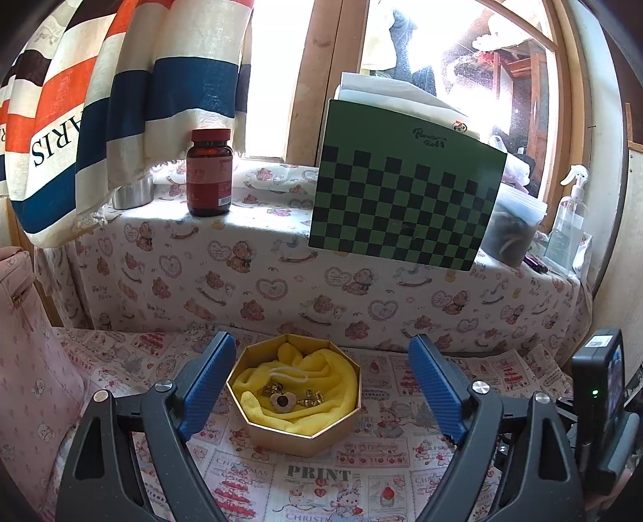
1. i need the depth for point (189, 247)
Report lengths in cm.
25.5 cm
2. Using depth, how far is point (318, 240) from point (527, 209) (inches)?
11.4 in
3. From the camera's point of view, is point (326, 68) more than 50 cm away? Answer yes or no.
no
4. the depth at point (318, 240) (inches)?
8.8 in
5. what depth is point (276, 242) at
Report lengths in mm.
252 mm
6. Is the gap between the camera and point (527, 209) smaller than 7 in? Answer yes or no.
no
